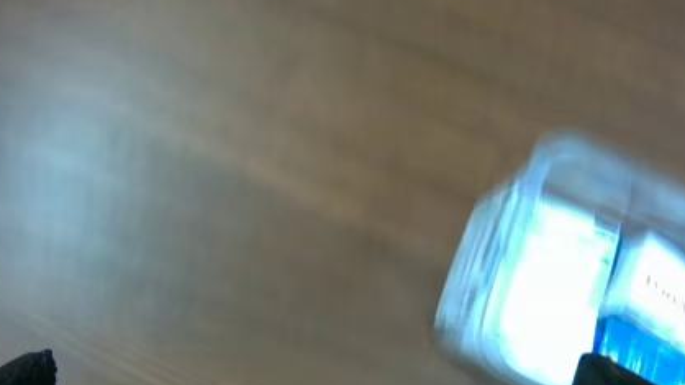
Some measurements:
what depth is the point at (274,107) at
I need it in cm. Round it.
approximately 37 centimeters
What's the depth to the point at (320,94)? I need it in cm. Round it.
approximately 37 centimeters
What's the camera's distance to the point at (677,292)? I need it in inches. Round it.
approximately 13 inches
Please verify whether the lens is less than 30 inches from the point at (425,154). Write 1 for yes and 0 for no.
1
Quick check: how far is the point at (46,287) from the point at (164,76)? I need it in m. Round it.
approximately 0.15 meters
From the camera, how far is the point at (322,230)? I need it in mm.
approximately 352 millimeters
